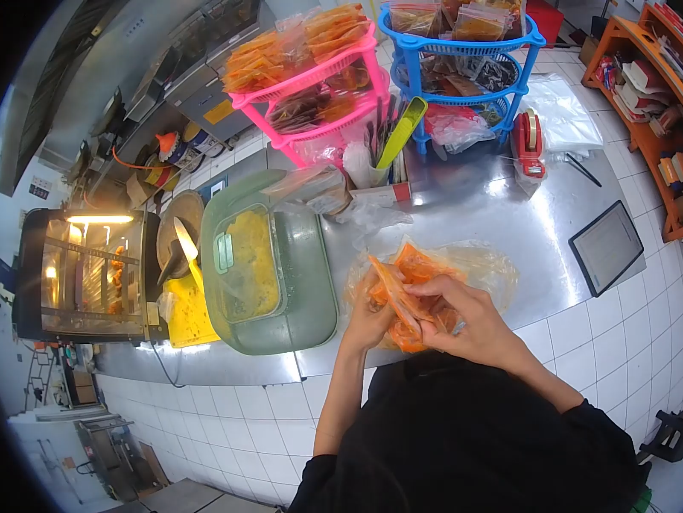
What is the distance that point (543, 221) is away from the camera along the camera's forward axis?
472 mm

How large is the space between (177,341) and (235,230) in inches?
19.03

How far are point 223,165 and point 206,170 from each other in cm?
24.9

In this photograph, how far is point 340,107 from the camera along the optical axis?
17.94 inches

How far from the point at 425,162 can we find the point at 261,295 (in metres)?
0.545

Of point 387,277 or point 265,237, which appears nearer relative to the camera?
point 387,277

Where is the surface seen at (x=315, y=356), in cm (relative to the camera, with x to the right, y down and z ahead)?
(-6.6, 23.5, 58.5)

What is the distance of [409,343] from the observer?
0.320 metres

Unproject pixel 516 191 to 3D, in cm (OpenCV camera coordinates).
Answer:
(41.8, -16.0, 51.7)

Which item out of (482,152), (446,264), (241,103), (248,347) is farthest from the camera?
(248,347)

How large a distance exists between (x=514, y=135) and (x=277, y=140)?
1.759 ft

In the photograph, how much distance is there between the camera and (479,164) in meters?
0.573

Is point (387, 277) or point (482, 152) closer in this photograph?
point (387, 277)

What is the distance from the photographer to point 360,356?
34.4 cm

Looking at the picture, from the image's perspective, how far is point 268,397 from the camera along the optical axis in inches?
60.10

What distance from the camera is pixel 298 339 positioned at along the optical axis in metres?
0.608

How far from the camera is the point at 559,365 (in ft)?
3.246

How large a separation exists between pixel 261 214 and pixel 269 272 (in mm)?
175

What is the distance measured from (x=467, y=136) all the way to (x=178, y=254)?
86.9 centimetres

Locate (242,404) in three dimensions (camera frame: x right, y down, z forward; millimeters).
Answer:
(-757, 1066, 1604)

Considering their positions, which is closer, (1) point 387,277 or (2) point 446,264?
(1) point 387,277

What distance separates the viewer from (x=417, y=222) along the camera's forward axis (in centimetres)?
57.7

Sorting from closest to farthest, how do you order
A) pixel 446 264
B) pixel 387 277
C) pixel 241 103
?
1. pixel 387 277
2. pixel 446 264
3. pixel 241 103
